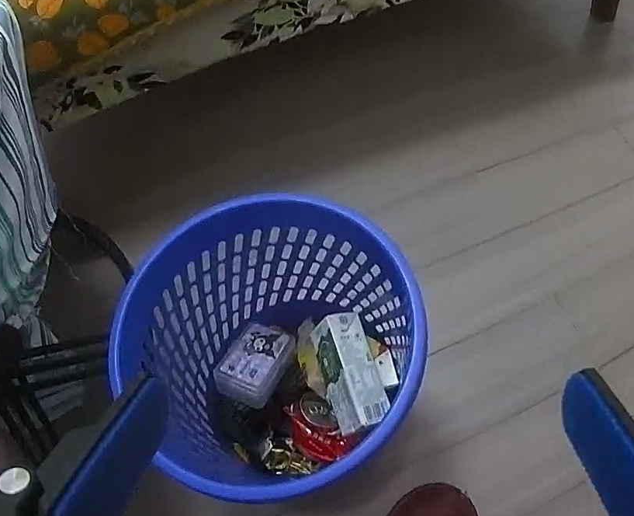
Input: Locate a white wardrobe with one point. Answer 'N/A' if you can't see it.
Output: N/A
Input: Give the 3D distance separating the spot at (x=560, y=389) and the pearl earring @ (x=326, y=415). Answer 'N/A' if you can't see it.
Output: N/A
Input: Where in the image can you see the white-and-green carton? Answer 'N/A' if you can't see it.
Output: (x=351, y=372)
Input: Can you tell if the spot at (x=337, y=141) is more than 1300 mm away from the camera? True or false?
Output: False
